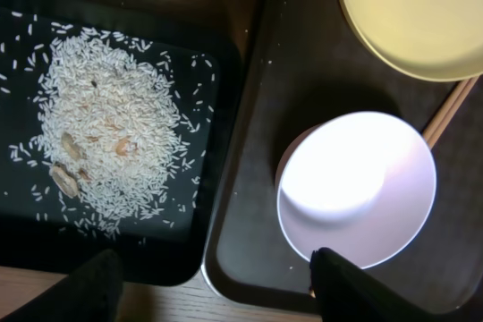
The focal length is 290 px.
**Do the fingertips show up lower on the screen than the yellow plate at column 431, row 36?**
Yes.

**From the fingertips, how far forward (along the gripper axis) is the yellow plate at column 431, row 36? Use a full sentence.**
Projected onto the approach axis, the distance from the fingertips to the yellow plate at column 431, row 36 comes to 18.3 centimeters.

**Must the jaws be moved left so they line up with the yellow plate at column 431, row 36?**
no

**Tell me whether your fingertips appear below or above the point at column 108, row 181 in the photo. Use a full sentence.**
The fingertips appear below the point at column 108, row 181 in the photo.

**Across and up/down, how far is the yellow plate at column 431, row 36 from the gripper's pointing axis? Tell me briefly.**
Go 17.6 centimeters to the right and 6.1 centimeters up.

